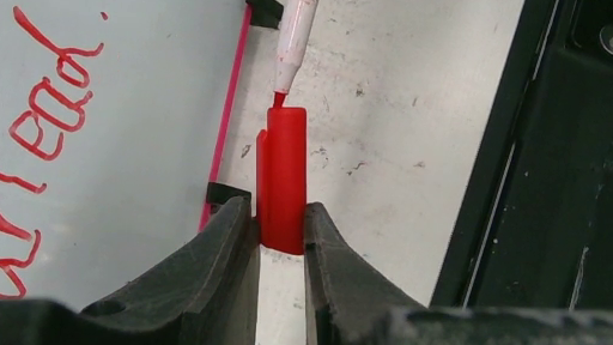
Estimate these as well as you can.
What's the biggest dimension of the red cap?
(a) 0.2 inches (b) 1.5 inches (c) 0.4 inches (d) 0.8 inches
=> b
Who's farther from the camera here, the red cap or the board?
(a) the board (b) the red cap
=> a
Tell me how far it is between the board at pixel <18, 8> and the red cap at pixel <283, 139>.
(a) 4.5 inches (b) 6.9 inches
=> b
